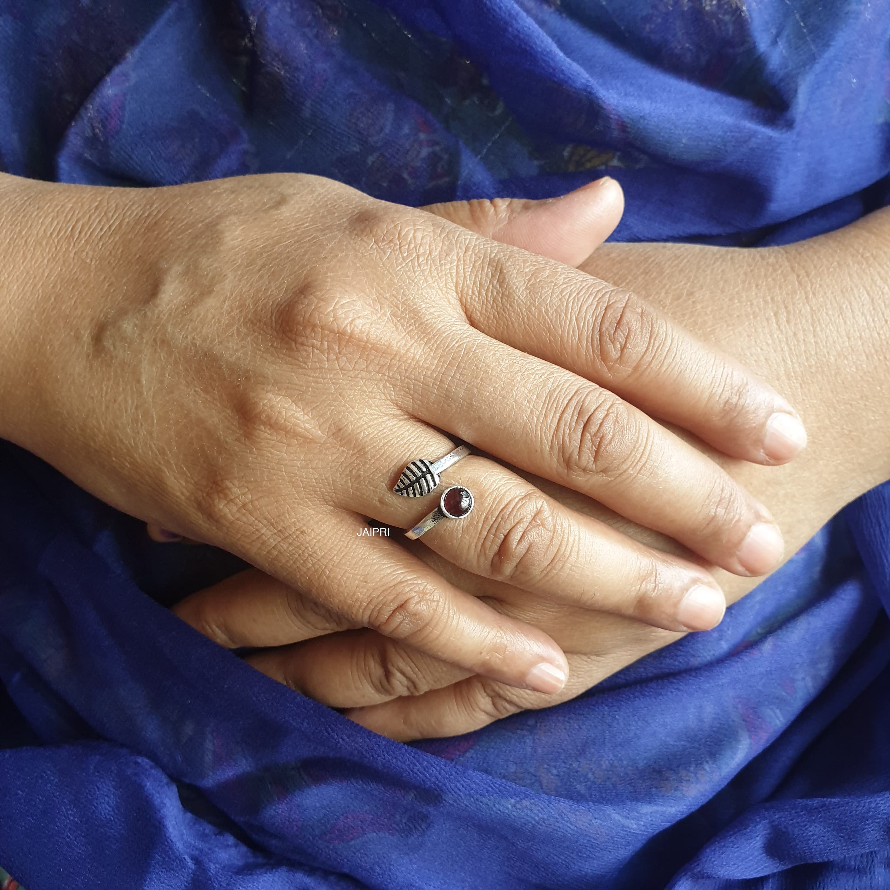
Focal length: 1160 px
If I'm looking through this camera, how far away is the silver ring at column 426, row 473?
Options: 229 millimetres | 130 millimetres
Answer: 229 millimetres
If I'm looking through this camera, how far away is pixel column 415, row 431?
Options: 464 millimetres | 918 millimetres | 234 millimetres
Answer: 234 millimetres
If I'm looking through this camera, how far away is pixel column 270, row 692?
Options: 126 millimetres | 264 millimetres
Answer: 264 millimetres
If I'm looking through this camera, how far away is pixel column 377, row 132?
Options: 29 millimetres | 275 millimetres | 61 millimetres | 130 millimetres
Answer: 275 millimetres
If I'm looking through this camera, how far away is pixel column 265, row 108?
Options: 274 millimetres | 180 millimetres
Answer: 274 millimetres
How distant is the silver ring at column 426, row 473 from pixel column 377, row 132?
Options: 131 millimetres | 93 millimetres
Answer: 93 millimetres
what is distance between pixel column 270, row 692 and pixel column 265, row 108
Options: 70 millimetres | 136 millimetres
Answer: 136 millimetres
